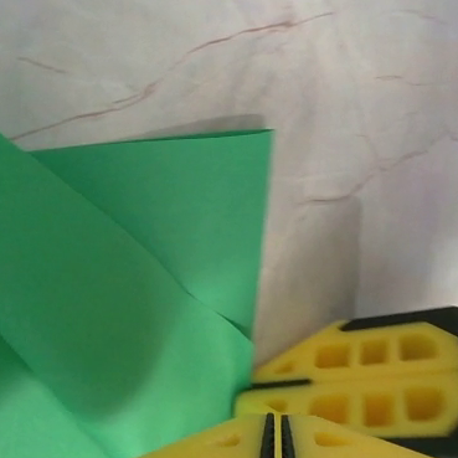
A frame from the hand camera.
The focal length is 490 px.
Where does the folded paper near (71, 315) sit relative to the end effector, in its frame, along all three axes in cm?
Should be 4.0 centimeters to the left, 2.1 centimeters up and 1.1 centimeters forward.
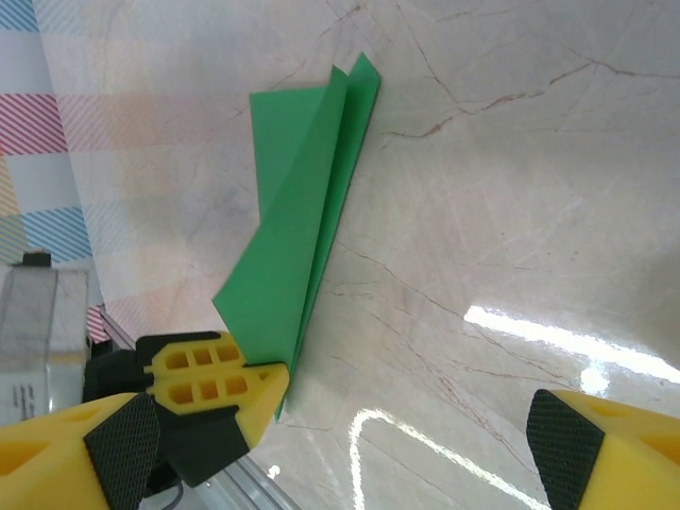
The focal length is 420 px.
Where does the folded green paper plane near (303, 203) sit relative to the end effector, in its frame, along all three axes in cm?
Should be 1.5 centimeters to the left, 1.7 centimeters up and 9.2 centimeters forward.
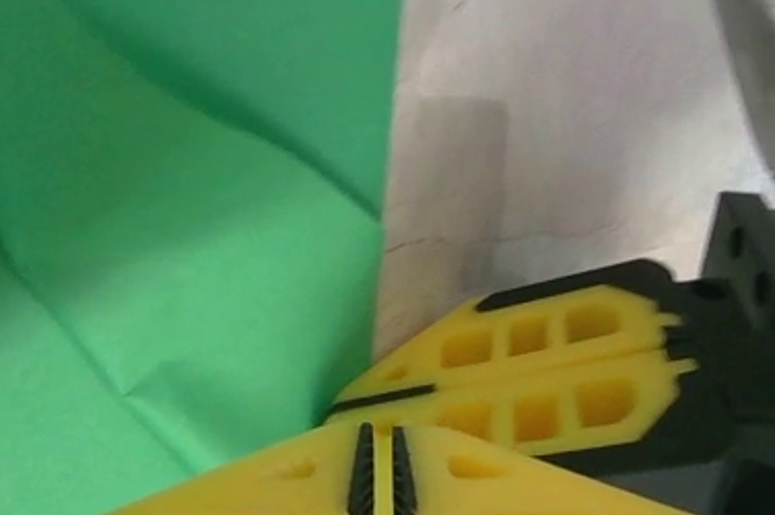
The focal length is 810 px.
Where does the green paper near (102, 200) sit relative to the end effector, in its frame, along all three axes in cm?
Should be 3.6 centimeters to the left, 2.1 centimeters up and 2.5 centimeters forward.
